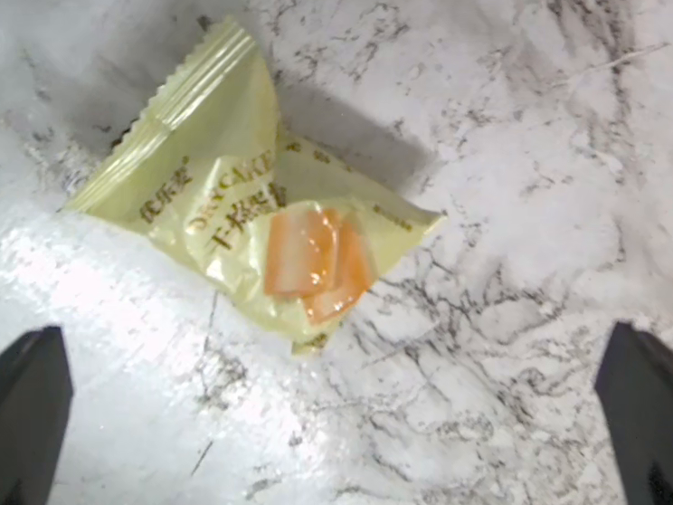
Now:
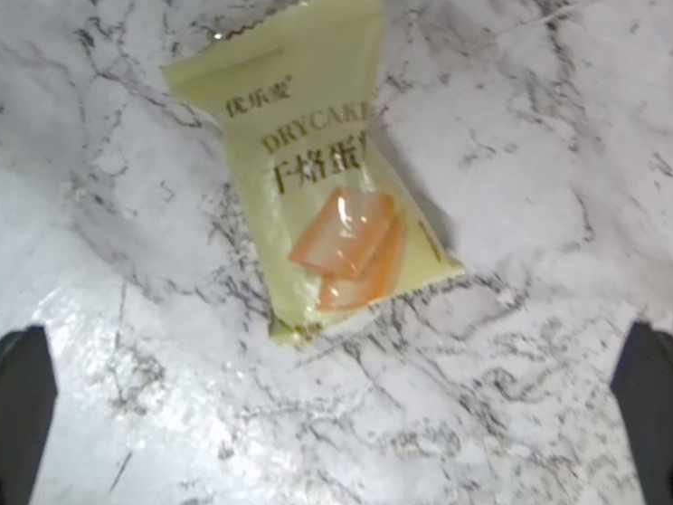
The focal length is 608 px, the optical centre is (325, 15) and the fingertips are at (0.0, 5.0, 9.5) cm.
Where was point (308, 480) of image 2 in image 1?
[364, 462]
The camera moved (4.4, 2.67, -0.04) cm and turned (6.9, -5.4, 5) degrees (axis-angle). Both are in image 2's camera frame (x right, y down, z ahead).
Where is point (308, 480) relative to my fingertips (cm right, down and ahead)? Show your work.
Match in image 1: (364, 462)
Lens distortion: small
With the camera's turn undone = (364, 462) rotated by (-6.9, 5.4, -5) degrees = (477, 586)
Shift in x = 477 - 308 = 169 px
Pixels from centre = 477 - 325 = 152 px
Depth = (focal length * move right - pixels from centre * move ahead) / shift = (608 * 4.4 - 152 * (-0.04)) / 169 = (2675.2 - (-6.08)) / 169 = 2681.28 / 169 = 15.9 cm
Right of the camera ~ -0.5 cm
Down from the camera ~ 11.4 cm
From the fingertips = (right, down, depth) - fingertips = (-0.5, 11.4, 15.9) - (0.0, 5.0, 9.5) = (-0.5, 6.4, 6.4) cm
Between the fingers? no
